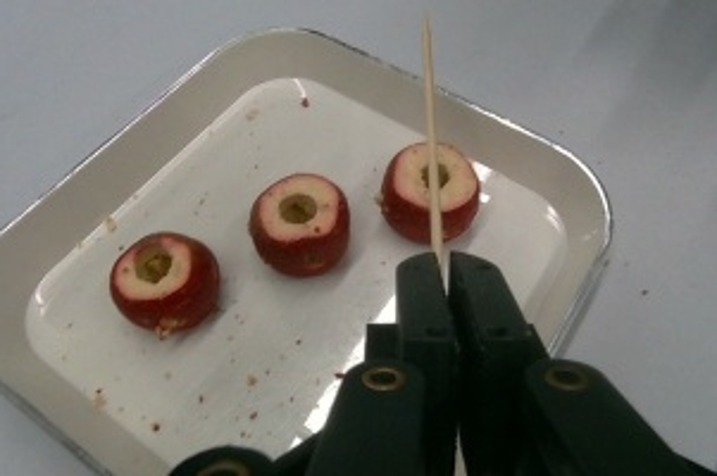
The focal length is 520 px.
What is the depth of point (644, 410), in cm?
14.6
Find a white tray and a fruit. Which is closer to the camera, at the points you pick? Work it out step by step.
White tray: pixel (289, 105), depth: about 19.6 cm
Fruit: pixel (165, 272), depth: about 14.9 cm
Comparison: 14.9 < 19.6
Closer to the camera: fruit
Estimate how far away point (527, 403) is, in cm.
6.7
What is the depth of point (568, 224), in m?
0.17
